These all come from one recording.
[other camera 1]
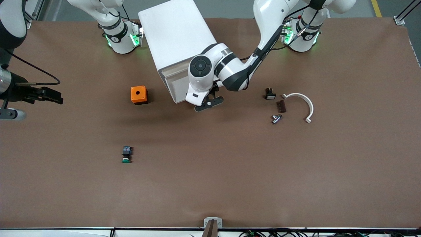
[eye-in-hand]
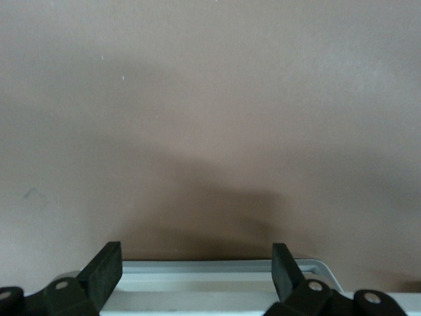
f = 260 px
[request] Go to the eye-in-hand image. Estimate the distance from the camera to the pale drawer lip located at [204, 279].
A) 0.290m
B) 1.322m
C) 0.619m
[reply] A
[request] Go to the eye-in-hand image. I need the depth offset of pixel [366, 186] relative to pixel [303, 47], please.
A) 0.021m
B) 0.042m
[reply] B
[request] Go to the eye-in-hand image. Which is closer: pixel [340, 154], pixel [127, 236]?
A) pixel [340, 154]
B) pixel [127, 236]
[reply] A
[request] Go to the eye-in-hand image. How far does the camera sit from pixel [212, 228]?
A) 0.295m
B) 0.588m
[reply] A
